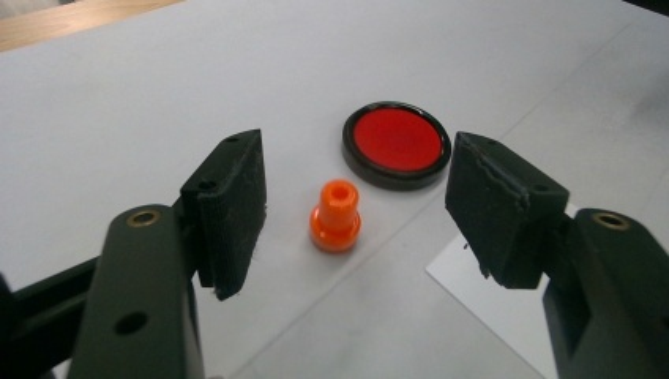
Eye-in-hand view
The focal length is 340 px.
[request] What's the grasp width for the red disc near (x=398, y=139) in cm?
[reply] 5.5 cm
